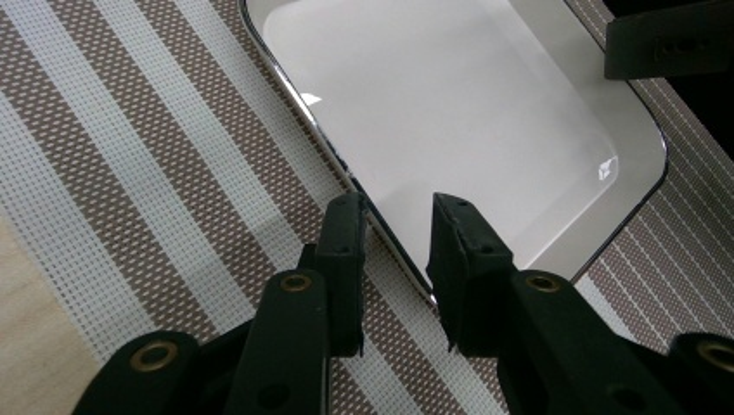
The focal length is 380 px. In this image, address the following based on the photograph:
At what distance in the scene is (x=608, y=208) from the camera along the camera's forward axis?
0.164 m

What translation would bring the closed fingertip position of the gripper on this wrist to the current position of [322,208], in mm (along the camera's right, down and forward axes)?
(-24, -7, 12)

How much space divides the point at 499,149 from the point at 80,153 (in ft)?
0.488

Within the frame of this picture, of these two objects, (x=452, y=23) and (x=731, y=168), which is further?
(x=731, y=168)

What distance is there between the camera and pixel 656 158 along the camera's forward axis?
173 mm

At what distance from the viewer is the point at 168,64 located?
0.402 feet

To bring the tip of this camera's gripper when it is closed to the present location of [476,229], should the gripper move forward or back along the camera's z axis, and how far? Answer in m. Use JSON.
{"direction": "back", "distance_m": 0.032}

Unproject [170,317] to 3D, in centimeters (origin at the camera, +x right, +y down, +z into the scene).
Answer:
(-5.3, 3.0, 10.1)

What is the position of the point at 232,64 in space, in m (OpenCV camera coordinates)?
(-0.047, -0.050, 0.130)

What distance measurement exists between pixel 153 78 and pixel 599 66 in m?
0.191

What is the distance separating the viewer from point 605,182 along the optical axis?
177 millimetres

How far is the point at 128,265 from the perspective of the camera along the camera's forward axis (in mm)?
101

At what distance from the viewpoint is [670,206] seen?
0.620ft

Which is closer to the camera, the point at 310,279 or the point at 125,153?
the point at 310,279

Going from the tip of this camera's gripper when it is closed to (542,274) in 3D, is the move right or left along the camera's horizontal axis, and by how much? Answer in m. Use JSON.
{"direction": "right", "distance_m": 0.025}

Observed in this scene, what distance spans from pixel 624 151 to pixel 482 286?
158 mm

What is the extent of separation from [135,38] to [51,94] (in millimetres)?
31

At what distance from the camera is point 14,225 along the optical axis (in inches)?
3.76

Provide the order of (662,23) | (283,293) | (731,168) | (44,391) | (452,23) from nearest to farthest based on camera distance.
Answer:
1. (283,293)
2. (44,391)
3. (662,23)
4. (452,23)
5. (731,168)

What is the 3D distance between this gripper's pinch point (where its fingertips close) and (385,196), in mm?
24

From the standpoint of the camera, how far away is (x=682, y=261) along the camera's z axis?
179 millimetres

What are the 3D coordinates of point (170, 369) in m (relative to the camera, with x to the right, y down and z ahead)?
(-0.028, 0.023, 0.054)

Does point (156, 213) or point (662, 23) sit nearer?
point (156, 213)

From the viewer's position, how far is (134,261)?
10.2 centimetres

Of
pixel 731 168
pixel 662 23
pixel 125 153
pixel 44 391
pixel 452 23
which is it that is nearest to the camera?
pixel 44 391

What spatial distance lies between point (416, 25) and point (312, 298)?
14.4cm

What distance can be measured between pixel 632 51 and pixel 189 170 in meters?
0.173
